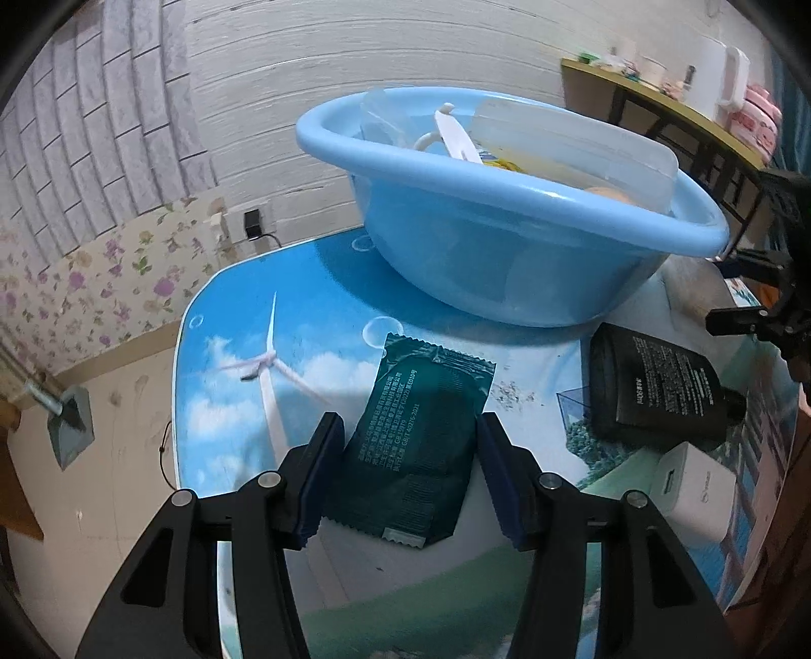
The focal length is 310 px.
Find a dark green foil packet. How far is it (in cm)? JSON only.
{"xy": [421, 441], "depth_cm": 11.4}
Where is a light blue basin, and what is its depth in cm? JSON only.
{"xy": [507, 243], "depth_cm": 9.8}
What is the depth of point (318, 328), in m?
0.162
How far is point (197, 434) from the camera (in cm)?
12.1
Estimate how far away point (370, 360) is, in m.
0.150
